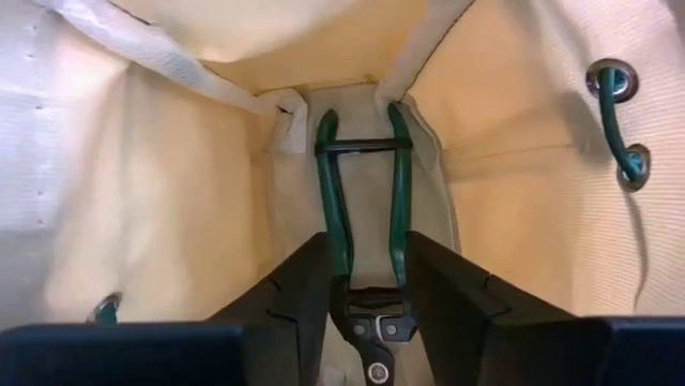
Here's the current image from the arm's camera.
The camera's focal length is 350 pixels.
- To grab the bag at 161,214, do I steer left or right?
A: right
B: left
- B: left
